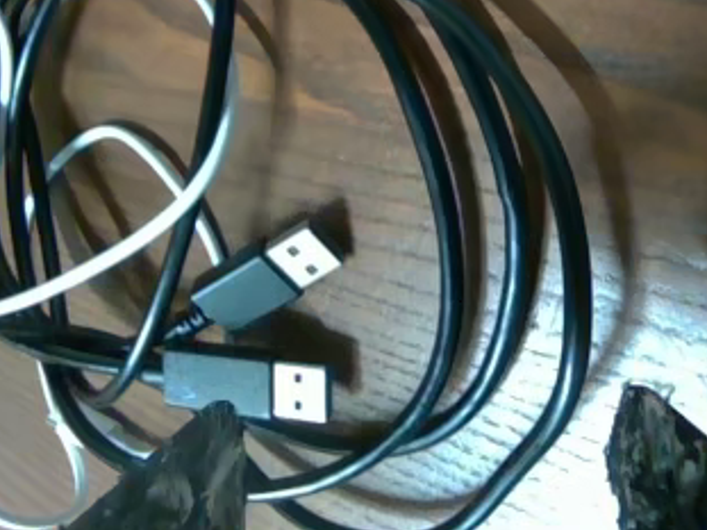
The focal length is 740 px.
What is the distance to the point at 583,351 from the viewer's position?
12.7 cm

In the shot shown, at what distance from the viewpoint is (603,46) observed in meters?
0.118

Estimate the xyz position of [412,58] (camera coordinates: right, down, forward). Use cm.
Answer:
(1.2, -4.0, 14.0)

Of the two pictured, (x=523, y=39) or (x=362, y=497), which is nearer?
(x=523, y=39)

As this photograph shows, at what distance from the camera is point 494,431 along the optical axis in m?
0.146

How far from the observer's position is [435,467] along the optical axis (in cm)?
15.7

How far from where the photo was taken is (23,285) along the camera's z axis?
0.203m

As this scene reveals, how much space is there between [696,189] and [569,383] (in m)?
0.040

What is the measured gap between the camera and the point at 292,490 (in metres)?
0.162

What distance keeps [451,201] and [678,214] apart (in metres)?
0.040

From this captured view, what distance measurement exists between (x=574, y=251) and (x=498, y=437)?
4.3 cm

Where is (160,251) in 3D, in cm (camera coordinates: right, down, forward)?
(-5.0, -0.4, 19.7)

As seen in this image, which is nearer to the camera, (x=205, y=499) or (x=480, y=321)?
(x=205, y=499)

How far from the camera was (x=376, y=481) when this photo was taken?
0.168 metres

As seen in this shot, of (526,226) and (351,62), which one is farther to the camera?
(351,62)

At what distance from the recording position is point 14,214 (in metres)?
0.199

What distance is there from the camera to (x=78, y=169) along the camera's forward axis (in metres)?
0.211

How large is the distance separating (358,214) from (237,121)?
39 mm

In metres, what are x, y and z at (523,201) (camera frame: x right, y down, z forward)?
(0.030, -0.011, 0.129)

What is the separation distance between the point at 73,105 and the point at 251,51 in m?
0.069

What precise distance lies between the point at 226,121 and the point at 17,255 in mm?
83

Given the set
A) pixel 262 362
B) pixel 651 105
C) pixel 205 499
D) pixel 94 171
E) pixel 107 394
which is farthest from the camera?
pixel 94 171

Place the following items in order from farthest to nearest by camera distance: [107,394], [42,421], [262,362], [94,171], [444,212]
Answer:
[42,421], [94,171], [107,394], [262,362], [444,212]
